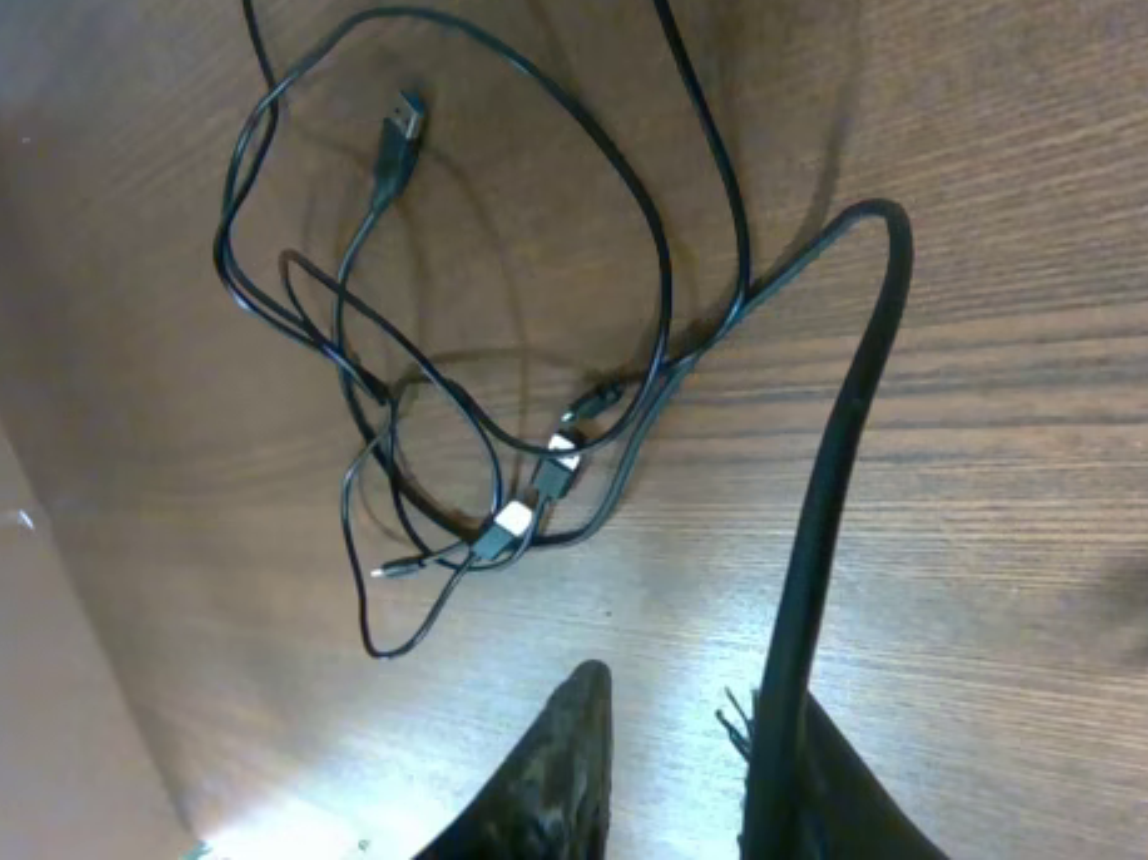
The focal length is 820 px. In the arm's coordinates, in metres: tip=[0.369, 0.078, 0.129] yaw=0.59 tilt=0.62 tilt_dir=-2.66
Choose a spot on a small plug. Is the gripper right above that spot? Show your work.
Small plug: at (407, 121)
Going straight down, the gripper lands at: (1022, 384)
Error right in the picture ~ -0.227 m
Error up in the picture ~ 0.058 m
Picture right, in the arm's axes = (cos(yaw), sin(yaw)) = (cos(0.59), sin(0.59)) = (0.831, 0.556)
Picture up, in the arm's axes = (-sin(yaw), cos(yaw)) = (-0.556, 0.831)
Move = error right * picture right + error up * picture up = -0.227 * (0.831, 0.556) + 0.058 * (-0.556, 0.831) = (-0.221, -0.078) m
Target = tip + move = (0.369, 0.078) + (-0.221, -0.078) = (0.148, 0.000) m
Distance to move = sqrt((-0.221)**2 + (-0.078)**2) = 0.234 m
Lined up (within 0.02 m)? 0.234 >= 0.02, so no
